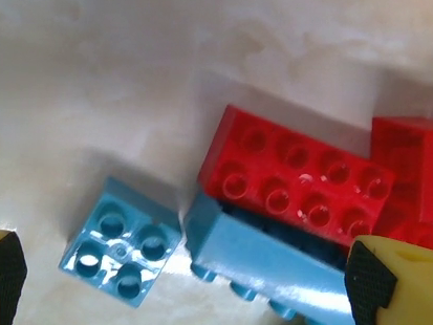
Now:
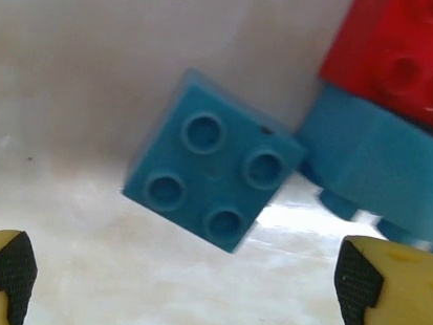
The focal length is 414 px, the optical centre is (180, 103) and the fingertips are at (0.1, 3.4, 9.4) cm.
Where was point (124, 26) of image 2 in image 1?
[63, 148]
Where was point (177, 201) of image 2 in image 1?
[97, 272]
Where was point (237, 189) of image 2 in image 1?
[137, 262]
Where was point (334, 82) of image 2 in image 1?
[202, 186]
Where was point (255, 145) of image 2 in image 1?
[148, 230]
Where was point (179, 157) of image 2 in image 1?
[98, 241]
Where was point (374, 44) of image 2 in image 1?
[218, 166]
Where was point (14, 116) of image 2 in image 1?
out of view
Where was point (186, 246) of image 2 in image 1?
[108, 305]
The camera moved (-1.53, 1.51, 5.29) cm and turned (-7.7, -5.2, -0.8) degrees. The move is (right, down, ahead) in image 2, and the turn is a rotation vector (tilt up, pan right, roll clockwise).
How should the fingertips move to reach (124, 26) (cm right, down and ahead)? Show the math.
Match in image 1: (63, 148)
Lens distortion: small
Corrected for the turn = (63, 148) rotated by (7.7, 5.2, 0.8) degrees = (103, 90)
Disparity in y = 90 − 26 = 64 px
Pixels from centre = 90 − 103 = -13 px
Depth = (focal length × move down − pixels from centre × move ahead) / disparity = (414 × 1.51 − (-13) × 5.29) / 64 = (625.14 − (-68.77)) / 64 = 693.91 / 64 = 10.8 cm
Right of the camera = (x − centre x) × depth / focal length = (124 − 180) × 10.8 / 414 = -1.5 cm
Down from the camera = (y − centre y) × depth / focal length = (26 − 103) × 10.8 / 414 = -2.0 cm
From the fingertips = (right, down, depth) − fingertips = (-1.5, -2.0, 10.8) − (0.1, 3.4, 9.4) = (-1.6, -5.4, 1.4) cm
Between the fingers? no
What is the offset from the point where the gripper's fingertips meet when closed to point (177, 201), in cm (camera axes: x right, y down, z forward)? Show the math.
Match in image 1: (97, 272)
Lens distortion: small
Corrected for the turn = (97, 272) rotated by (7.7, 5.2, 0.8) degrees = (136, 207)
Disparity in x = 136 − 177 = -41 px
Pixels from centre = 136 − 180 = -44 px
Depth = (focal length × move right − pixels from centre × move ahead) / disparity = (414 × (-1.53) − (-44) × 5.29) / (-41) = (-633.42 − (-232.76)) / (-41) = -400.66 / (-41) = 9.8 cm
Right of the camera = (x − centre x) × depth / focal length = (177 − 180) × 9.8 / 414 = -0.1 cm
Down from the camera = (y − centre y) × depth / focal length = (201 − 103) × 9.8 / 414 = 2.3 cm
From the fingertips = (right, down, depth) − fingertips = (-0.1, 2.3, 9.8) − (0.1, 3.4, 9.4) = (-0.2, -1.1, 0.4) cm
Between the fingers? maybe
